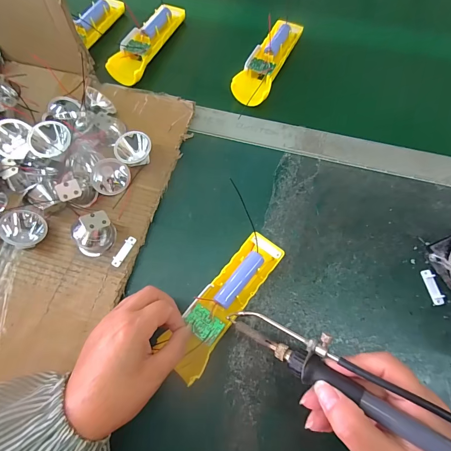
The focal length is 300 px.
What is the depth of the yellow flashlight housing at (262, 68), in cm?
42.4
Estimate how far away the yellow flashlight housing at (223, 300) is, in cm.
30.0
